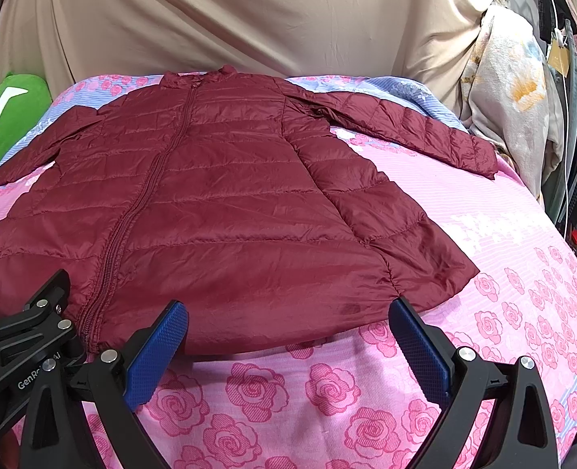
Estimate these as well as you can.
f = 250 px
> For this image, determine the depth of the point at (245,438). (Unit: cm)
10.3 centimeters
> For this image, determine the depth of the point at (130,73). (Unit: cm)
38.1 centimeters
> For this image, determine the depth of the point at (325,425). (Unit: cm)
11.1 centimeters
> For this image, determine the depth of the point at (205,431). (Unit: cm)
10.3 centimeters
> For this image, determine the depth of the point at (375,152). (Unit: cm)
38.7 centimeters
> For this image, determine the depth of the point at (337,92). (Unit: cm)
43.1 centimeters
